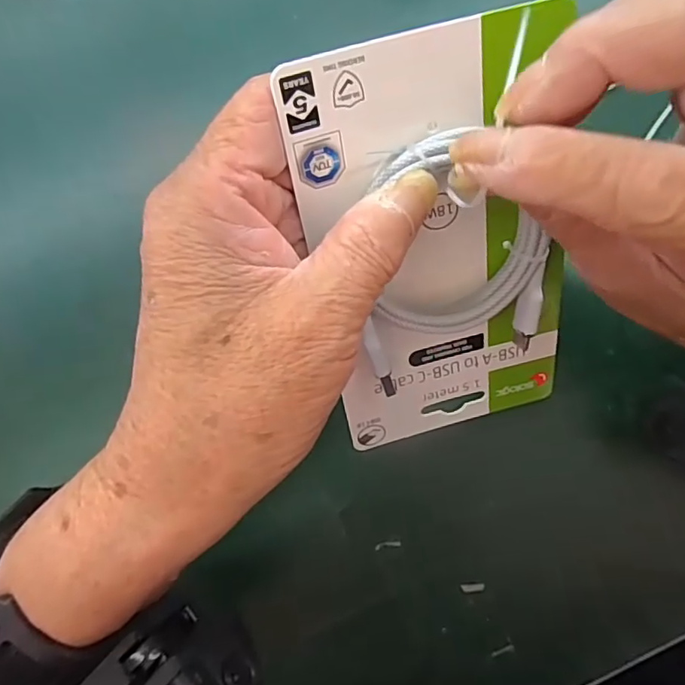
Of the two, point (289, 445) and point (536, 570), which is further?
point (536, 570)

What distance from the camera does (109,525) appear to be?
0.164 metres

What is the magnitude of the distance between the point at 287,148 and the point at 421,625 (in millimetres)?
223

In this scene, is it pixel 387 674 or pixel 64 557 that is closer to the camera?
pixel 64 557

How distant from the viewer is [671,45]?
0.112 metres

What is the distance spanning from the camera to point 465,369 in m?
0.258

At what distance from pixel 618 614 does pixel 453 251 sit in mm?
195

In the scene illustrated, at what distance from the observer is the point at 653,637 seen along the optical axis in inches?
10.78

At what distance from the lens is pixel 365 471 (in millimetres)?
279

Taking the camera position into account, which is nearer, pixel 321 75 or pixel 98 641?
pixel 321 75

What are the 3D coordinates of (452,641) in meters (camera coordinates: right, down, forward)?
(0.050, 0.135, 0.274)

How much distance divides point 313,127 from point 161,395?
9.2cm

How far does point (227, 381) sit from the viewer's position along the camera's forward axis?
152 mm

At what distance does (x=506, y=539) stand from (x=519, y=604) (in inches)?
1.13

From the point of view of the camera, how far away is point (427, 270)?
0.695 ft

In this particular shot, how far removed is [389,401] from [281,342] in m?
0.123

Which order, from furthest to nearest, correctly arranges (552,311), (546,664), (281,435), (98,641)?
(546,664), (552,311), (98,641), (281,435)

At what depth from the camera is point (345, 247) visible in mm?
162

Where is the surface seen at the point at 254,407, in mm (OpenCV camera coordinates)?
(-23, 16, 152)

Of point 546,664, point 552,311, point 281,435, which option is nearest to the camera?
point 281,435

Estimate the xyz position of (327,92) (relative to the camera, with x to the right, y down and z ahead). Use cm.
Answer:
(-0.5, -7.6, 16.2)

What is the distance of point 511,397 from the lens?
0.276m
